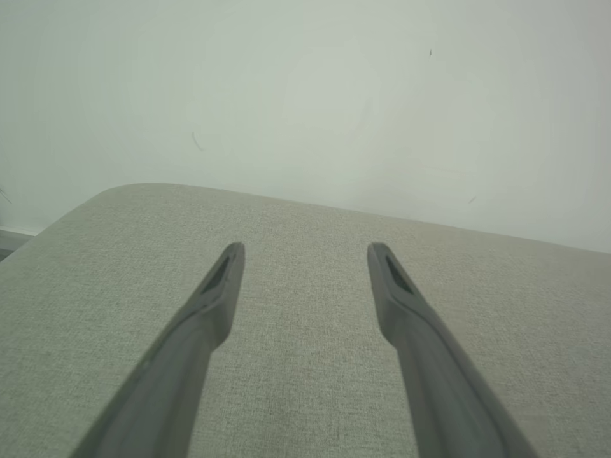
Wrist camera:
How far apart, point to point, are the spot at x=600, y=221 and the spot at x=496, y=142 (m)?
0.315 meters
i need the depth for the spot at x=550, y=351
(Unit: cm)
27.0 centimeters
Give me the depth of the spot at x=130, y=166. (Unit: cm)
61.2 centimeters
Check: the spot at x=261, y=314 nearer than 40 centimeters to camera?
yes
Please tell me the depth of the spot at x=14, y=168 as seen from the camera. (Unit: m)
0.622 meters
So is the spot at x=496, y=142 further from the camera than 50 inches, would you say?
no
